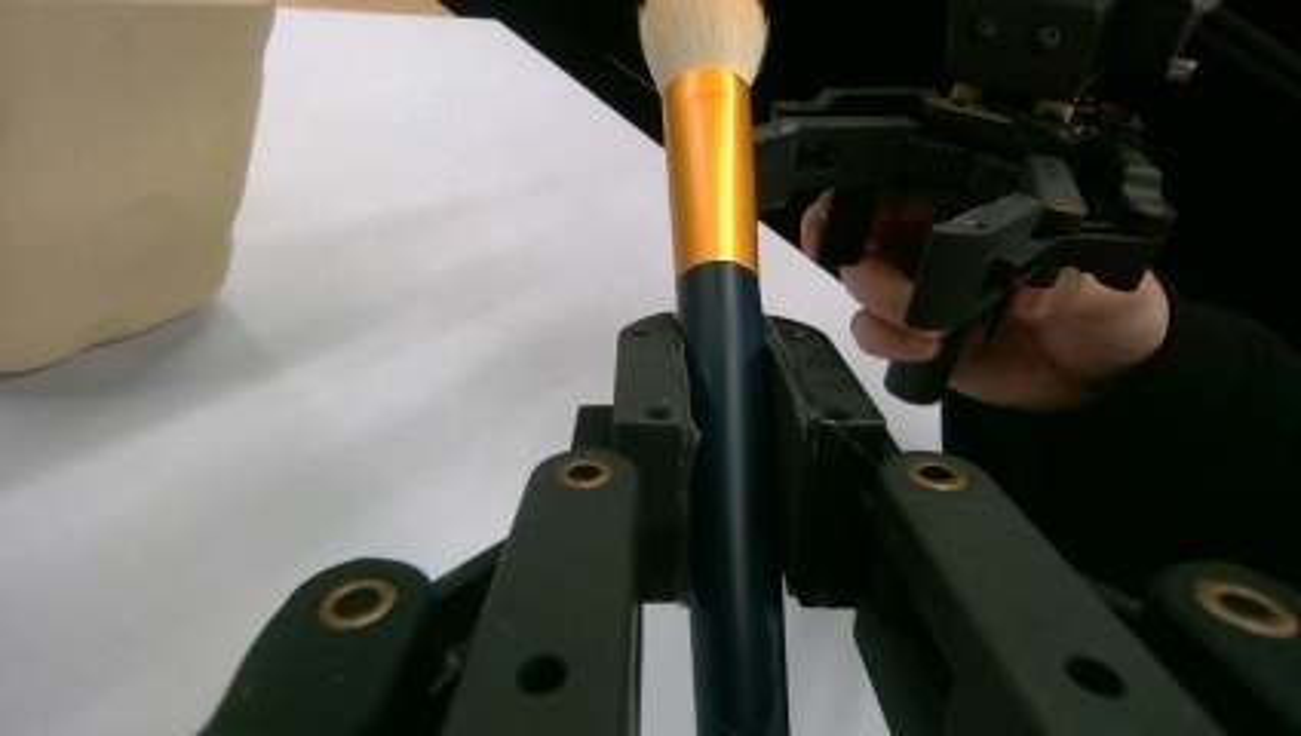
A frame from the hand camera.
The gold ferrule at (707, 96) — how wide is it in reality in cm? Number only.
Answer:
1.4
